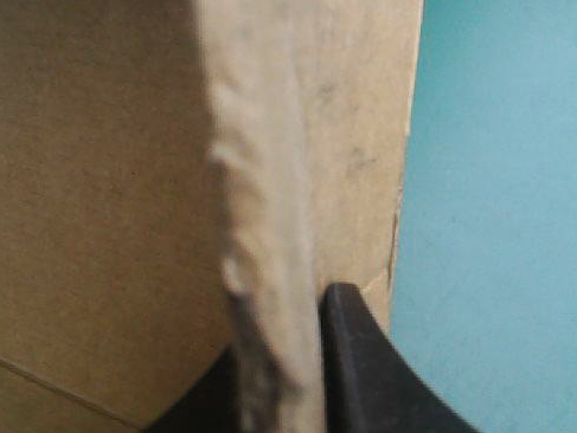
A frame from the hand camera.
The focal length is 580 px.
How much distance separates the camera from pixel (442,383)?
32.9 cm from the camera.

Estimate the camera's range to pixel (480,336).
Roughly 33.5 cm from the viewpoint.

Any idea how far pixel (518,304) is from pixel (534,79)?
I get 15.4 cm.

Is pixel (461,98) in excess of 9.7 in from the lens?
Yes.

